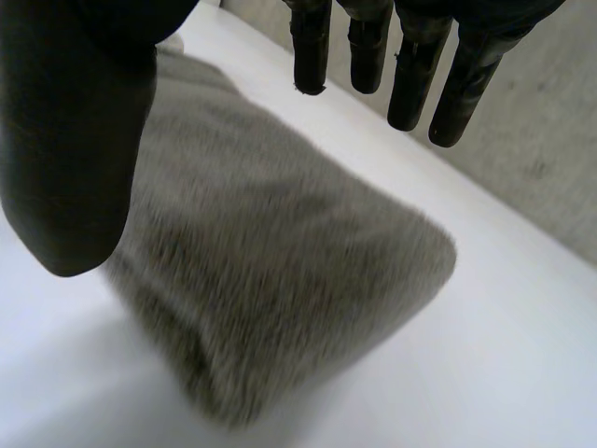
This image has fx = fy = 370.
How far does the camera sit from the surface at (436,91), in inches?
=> I'd say 25.2in.
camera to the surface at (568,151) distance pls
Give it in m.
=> I'd estimate 0.548m.
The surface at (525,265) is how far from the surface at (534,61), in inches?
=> Around 13.1in, point to point.
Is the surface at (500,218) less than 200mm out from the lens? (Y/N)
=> N
